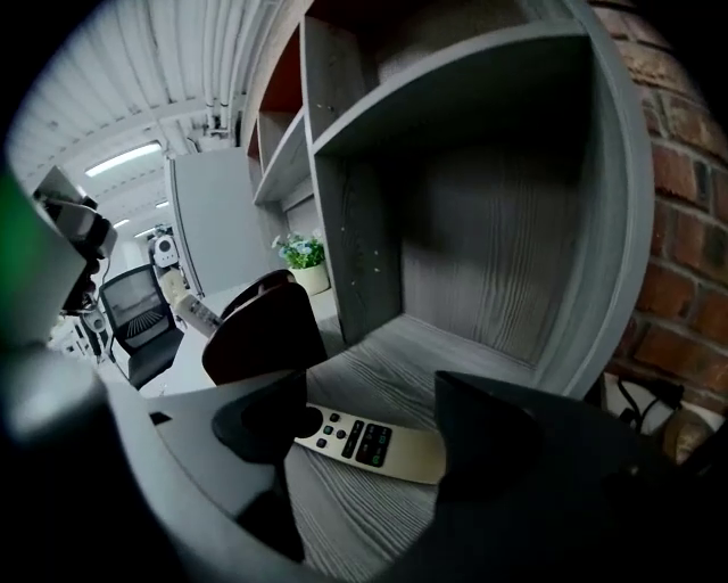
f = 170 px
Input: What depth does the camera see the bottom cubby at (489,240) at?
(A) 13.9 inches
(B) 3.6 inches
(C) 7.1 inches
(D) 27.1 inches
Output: (C)
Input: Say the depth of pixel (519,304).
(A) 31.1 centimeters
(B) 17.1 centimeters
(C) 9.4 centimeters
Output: (B)
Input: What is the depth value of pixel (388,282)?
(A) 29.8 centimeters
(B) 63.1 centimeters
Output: (A)
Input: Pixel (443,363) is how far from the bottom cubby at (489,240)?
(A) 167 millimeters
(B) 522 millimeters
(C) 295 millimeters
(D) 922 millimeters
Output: (A)
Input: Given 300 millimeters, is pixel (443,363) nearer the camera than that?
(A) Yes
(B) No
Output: (A)
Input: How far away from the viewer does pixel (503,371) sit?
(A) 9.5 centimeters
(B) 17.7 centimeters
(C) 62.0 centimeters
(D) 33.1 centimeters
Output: (B)
